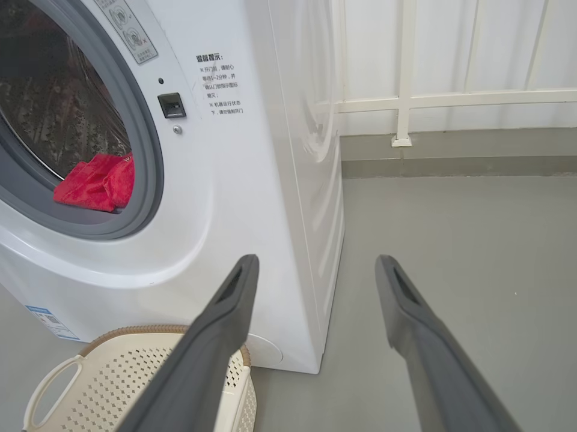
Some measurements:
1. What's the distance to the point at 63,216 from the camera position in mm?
Around 432 millimetres.
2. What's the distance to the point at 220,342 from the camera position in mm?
Around 71 millimetres.
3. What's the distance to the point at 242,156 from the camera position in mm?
Around 266 millimetres.
